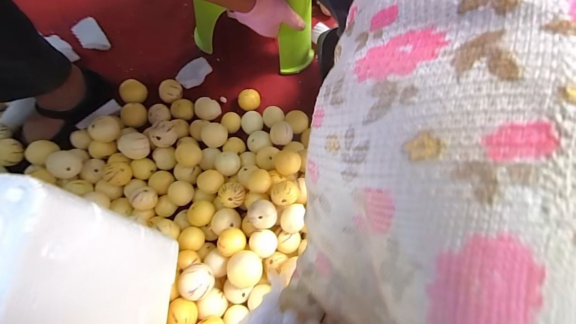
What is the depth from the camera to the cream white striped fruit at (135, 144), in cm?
53.5
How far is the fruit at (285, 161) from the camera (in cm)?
52.6
